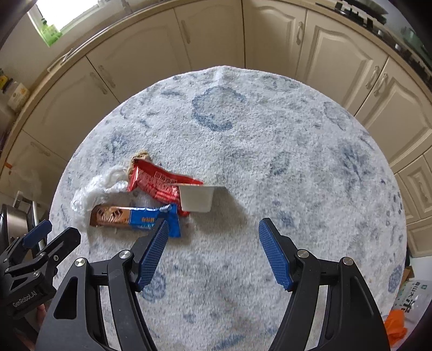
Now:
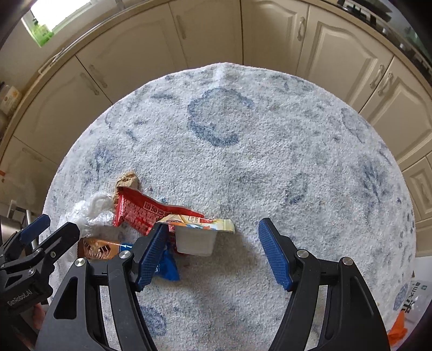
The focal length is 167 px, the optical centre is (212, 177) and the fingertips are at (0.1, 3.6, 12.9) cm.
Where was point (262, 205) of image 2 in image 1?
[250, 175]
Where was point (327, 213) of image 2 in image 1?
[308, 184]
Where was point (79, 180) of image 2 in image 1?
[95, 161]
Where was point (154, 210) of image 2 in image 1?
[163, 178]
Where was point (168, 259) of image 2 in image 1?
[172, 218]
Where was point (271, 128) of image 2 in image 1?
[259, 117]
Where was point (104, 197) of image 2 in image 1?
[119, 171]
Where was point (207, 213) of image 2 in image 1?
[206, 181]
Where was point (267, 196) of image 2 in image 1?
[255, 168]
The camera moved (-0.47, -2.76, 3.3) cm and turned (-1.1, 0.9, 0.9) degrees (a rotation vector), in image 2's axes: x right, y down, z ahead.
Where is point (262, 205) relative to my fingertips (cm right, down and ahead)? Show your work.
Same point in image 1: (250, 175)
Lens distortion: small
With the camera's turn undone = (250, 175) rotated by (1.1, -0.9, -0.9) degrees = (247, 171)
Disparity in y = 171 - 205 = -34 px
Pixels from centre = 171 - 177 = -6 px
Depth = (focal length * move down - pixels from centre * move ahead) / disparity = (167 * (-2.76) - (-6) * 3.3) / (-34) = (-460.92 - (-19.8)) / (-34) = -441.12 / (-34) = 13.0 cm
Right of the camera: about 4.1 cm
Down from the camera: about 2.3 cm
Offset = (right, down, depth) - fingertips = (4.1, 2.3, 13.0) - (0.1, 3.6, 12.9) = (4.0, -1.3, 0.1) cm
Is that point where the fingertips would close? maybe
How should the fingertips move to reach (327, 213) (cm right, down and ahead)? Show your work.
Same point in image 1: (308, 184)
Lens distortion: too large to triangulate
Depth: about 11.3 cm
Right of the camera: about 9.7 cm
Down from the camera: about 3.0 cm
Offset = (right, down, depth) - fingertips = (9.7, 3.0, 11.3) - (0.1, 3.6, 12.9) = (9.6, -0.6, -1.6) cm
Is that point where the fingertips would close? no
